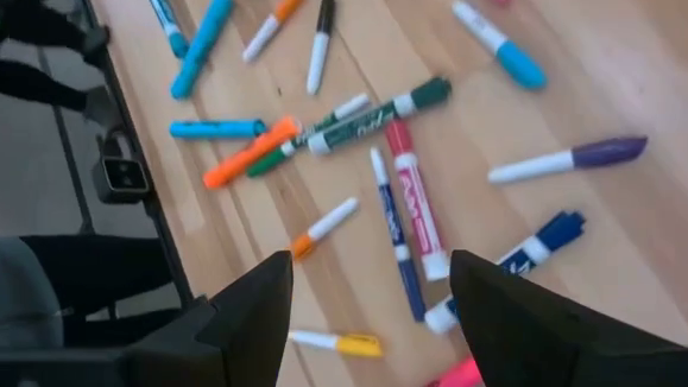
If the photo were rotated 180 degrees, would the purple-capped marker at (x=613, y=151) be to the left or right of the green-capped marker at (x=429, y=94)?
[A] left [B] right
A
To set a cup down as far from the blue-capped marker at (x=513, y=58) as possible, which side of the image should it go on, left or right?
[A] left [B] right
A
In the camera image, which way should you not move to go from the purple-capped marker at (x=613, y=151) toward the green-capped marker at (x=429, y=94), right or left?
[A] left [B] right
B
